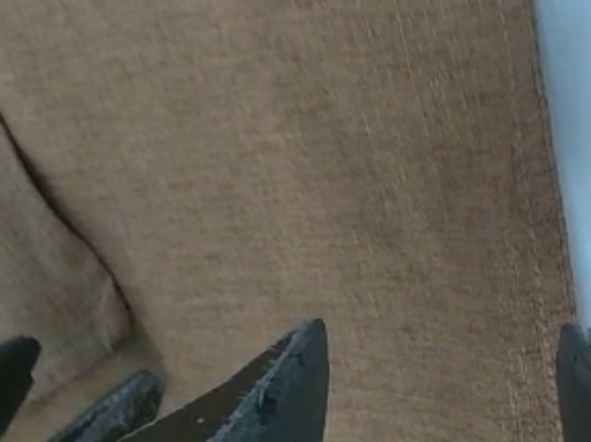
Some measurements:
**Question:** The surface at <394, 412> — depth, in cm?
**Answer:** ~21.2cm

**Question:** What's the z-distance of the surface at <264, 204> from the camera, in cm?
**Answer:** ~21.2cm

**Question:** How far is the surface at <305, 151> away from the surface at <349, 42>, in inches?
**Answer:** ~1.2in

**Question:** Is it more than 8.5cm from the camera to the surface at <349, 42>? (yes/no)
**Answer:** yes

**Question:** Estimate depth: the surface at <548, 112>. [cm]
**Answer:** ~16.3cm

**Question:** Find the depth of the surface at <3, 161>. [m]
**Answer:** ~0.258m

